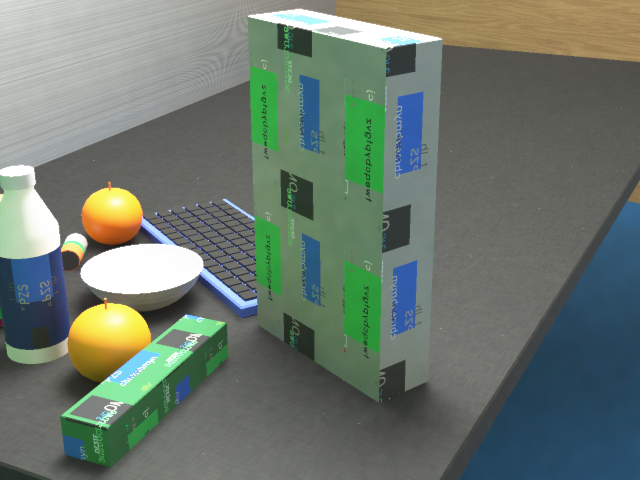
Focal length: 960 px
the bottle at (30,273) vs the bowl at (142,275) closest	the bottle
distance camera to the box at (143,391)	78.5 cm
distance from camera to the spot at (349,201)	79.9 cm
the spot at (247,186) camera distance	136.2 cm
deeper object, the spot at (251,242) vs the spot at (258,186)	the spot at (251,242)
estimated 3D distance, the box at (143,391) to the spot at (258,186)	22.9 cm
